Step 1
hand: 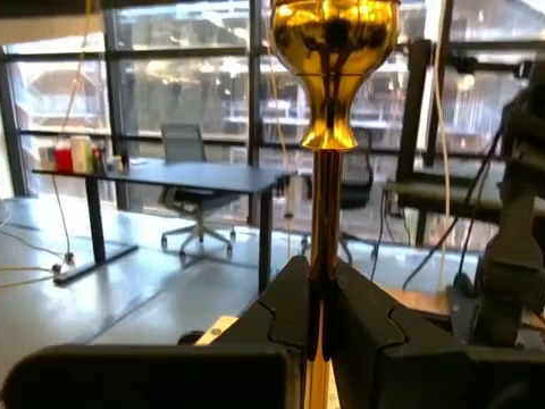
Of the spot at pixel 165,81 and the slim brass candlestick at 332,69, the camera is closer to the slim brass candlestick at 332,69.
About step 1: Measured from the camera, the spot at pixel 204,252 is three hundred fourteen centimetres away.
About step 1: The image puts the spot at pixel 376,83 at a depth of three hundred two centimetres.
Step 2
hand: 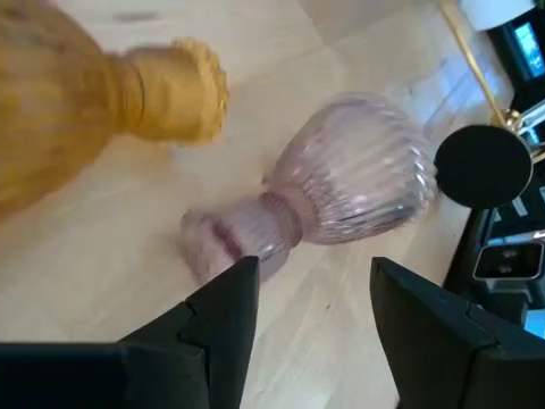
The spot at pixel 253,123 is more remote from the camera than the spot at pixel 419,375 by eleven centimetres.
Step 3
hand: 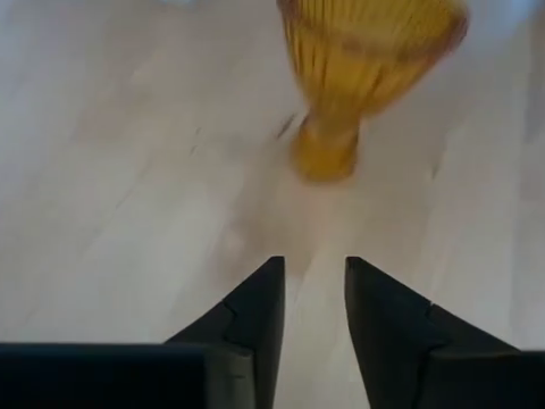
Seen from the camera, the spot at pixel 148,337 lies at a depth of fifteen centimetres.
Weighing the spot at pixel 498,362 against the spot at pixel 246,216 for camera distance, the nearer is the spot at pixel 498,362.
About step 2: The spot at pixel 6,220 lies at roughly eleven centimetres from the camera.
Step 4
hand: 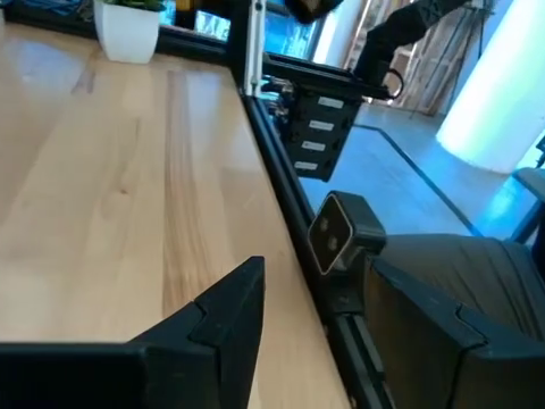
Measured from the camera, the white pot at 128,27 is forty-five centimetres away.
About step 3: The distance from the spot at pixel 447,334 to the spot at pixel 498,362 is two centimetres.
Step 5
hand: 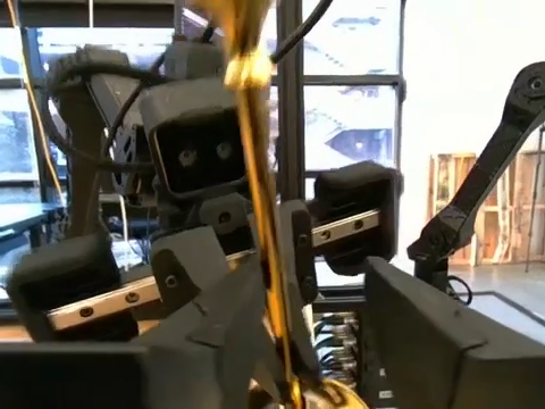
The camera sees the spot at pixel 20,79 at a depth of three hundred eighteen centimetres.
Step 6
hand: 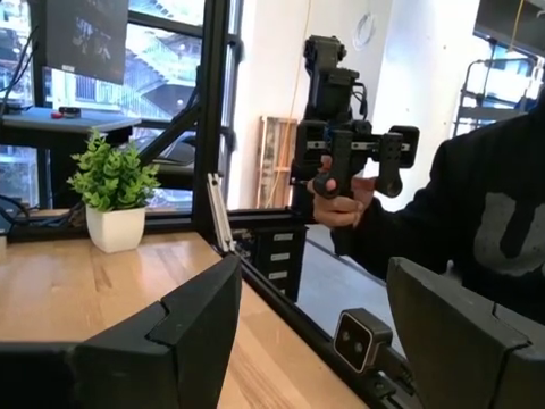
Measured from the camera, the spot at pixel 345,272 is two hundred seventy-four centimetres away.
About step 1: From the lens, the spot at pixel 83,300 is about two hundred thirty-three centimetres away.
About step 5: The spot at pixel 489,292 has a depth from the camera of two hundred seventy-nine centimetres.
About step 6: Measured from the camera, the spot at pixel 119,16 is one hundred twenty-eight centimetres away.
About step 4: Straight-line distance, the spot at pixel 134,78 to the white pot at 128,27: six centimetres.
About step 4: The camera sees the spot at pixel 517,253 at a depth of sixty-seven centimetres.
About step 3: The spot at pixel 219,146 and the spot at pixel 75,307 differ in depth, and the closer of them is the spot at pixel 75,307.
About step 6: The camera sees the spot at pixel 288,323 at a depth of forty-three centimetres.
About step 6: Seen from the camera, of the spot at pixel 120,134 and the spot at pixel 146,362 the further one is the spot at pixel 120,134.
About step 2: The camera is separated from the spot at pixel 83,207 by twelve centimetres.
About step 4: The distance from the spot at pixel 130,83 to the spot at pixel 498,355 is forty-seven centimetres.
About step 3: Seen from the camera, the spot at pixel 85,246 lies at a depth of sixteen centimetres.
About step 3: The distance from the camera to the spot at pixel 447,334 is six centimetres.
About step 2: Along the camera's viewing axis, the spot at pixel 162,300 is thirteen centimetres out.
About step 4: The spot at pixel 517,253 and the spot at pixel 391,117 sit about three hundred four centimetres from each other.
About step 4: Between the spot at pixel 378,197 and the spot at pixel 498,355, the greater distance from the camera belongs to the spot at pixel 378,197.
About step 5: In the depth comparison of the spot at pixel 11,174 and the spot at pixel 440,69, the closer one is the spot at pixel 440,69.
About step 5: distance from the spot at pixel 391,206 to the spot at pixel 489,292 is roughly three hundred twelve centimetres
